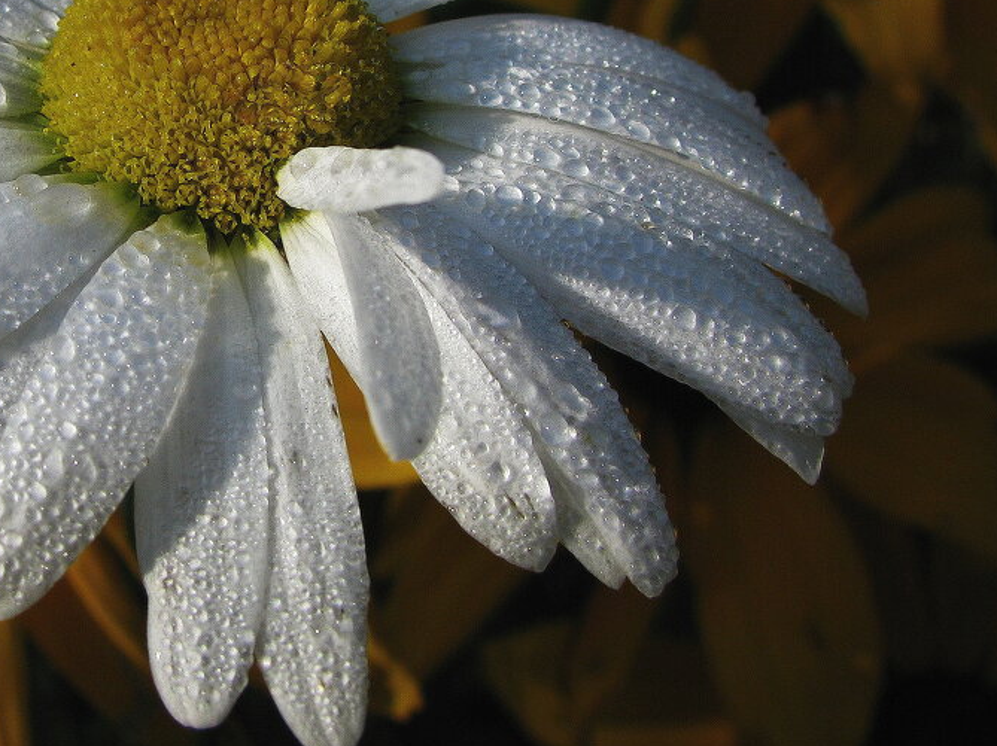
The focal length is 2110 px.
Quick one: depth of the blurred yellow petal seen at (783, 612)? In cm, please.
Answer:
The blurred yellow petal seen at (783, 612) sits about 15.5 cm away.
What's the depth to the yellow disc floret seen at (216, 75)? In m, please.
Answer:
About 0.121 m.
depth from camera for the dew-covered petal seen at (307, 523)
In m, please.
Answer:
Somewhere near 0.112 m.
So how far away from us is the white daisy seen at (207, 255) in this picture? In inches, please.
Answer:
Around 4.7 in.
